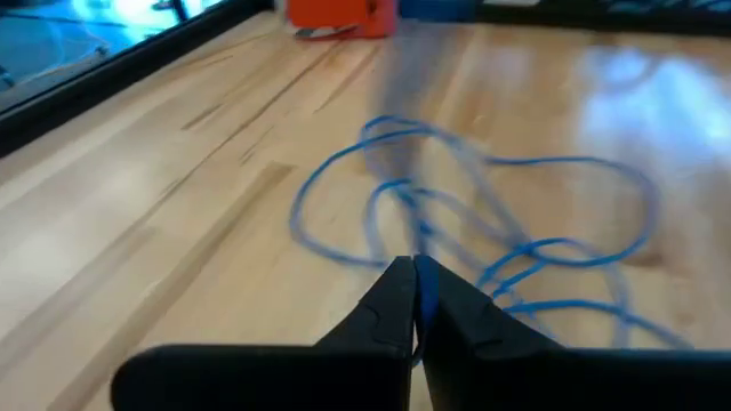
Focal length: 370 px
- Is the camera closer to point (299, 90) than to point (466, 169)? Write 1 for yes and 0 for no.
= 0
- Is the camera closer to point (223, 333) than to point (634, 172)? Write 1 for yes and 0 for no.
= 1
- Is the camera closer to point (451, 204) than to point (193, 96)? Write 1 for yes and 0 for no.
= 1
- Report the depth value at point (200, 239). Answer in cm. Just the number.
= 18.8
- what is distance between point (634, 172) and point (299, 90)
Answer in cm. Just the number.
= 24.0
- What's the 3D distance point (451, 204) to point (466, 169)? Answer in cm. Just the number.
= 3.3
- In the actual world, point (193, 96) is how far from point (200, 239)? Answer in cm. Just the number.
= 17.2
